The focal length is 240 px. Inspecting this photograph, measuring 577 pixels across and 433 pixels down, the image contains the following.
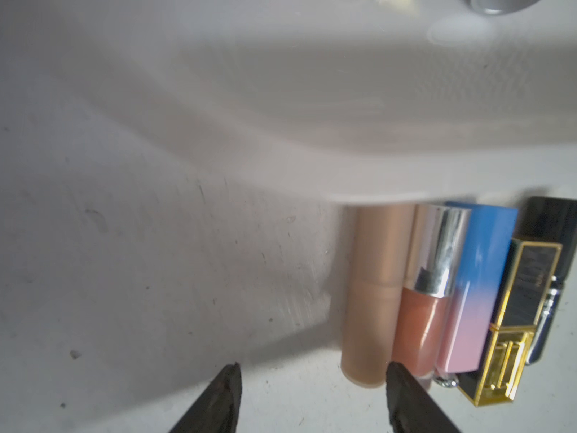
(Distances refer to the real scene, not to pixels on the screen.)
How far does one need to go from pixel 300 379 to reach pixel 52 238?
0.112 m

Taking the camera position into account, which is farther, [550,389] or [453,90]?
[550,389]

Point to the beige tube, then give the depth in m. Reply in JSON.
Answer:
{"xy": [373, 292], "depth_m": 0.094}

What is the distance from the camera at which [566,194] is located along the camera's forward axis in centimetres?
11.9

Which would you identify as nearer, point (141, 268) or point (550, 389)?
point (141, 268)

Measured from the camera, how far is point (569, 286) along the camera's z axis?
0.437ft

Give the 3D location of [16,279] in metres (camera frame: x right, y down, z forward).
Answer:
(-0.094, 0.021, 0.089)

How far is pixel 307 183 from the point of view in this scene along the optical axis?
0.098 metres

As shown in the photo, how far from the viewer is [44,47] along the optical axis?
3.15 inches

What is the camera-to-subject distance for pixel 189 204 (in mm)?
92

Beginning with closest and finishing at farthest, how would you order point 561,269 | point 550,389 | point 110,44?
point 110,44 < point 561,269 < point 550,389

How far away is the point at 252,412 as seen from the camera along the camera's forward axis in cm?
11.1

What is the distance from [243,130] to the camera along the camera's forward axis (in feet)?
0.297

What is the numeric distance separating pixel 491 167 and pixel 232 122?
0.116 m

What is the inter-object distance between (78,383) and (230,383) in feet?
0.221

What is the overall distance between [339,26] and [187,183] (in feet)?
0.249

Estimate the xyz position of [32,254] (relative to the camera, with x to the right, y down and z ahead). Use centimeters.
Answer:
(-8.8, 1.3, 8.8)

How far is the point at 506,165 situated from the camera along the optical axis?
110 mm
